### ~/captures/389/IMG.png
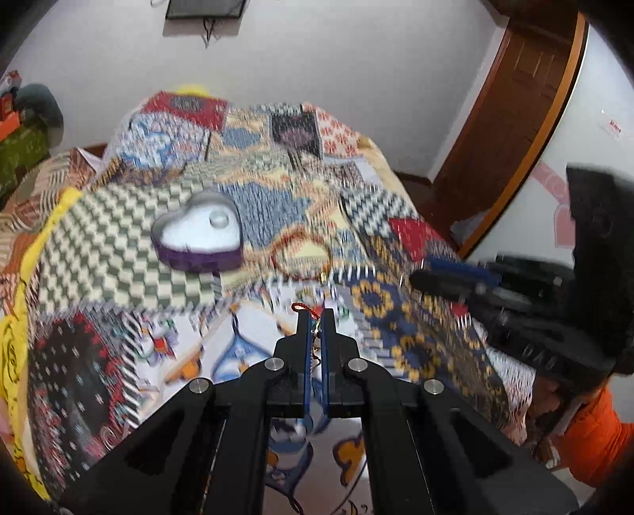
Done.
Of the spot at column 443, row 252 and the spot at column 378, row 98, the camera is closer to the spot at column 443, row 252.
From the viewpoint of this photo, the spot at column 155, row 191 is 0.260 meters away.
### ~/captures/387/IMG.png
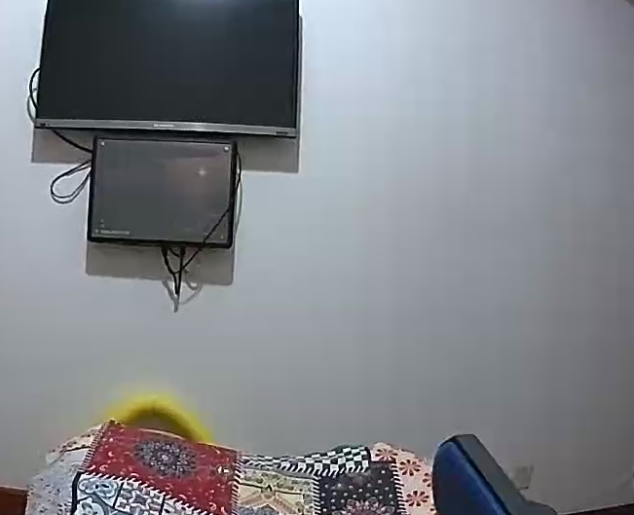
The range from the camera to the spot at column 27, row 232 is 1.552 meters.
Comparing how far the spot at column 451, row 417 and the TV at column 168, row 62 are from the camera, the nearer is the TV at column 168, row 62.
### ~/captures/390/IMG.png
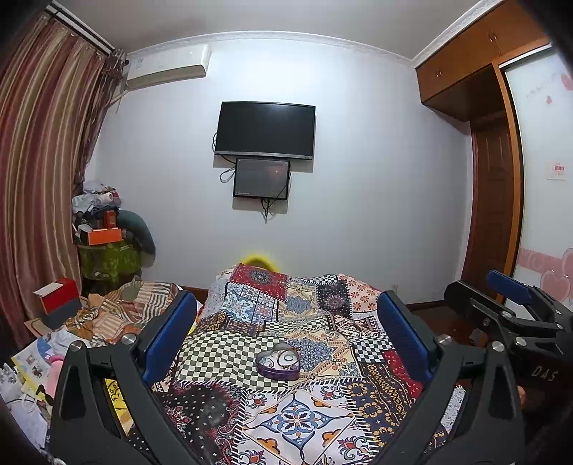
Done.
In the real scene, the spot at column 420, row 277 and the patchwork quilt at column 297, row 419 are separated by 2.014 meters, point to point.
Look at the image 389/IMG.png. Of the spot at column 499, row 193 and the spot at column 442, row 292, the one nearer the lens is the spot at column 442, row 292.
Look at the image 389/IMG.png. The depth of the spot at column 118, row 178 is 0.279 meters.
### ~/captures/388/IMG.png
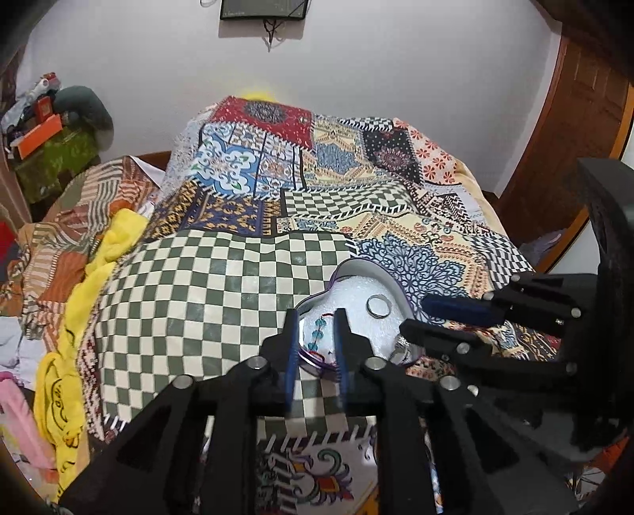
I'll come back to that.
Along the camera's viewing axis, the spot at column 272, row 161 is 0.424 meters out.
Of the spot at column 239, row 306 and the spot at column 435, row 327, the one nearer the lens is the spot at column 435, row 327.
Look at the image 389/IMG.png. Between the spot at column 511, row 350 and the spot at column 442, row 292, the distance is 0.058 meters.
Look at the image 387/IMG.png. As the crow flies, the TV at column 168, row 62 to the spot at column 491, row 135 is 1.000 meters.
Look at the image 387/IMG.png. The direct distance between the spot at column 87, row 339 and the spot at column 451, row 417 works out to 1.138 meters.
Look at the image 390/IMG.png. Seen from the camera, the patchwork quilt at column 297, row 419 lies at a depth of 0.257 meters.
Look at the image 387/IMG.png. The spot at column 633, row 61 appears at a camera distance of 1.940 meters.
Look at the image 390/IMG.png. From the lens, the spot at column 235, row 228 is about 1.658 meters away.
